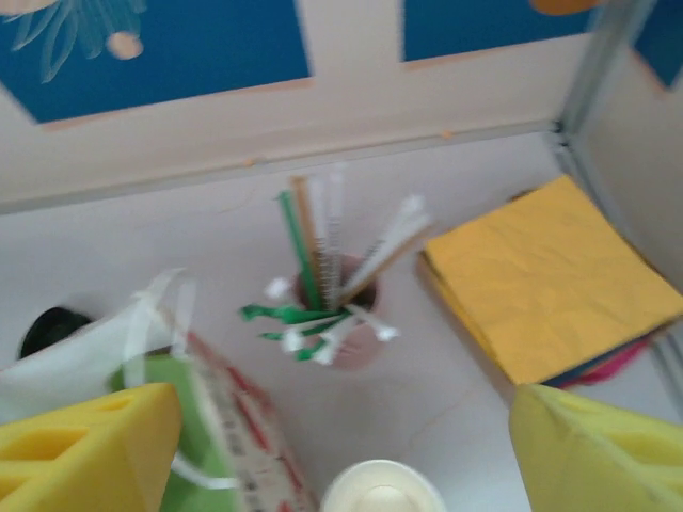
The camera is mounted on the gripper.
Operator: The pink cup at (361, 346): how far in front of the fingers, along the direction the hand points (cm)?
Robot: 29.0
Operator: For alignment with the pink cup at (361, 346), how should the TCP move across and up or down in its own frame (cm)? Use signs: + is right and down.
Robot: (1.9, 21.6)
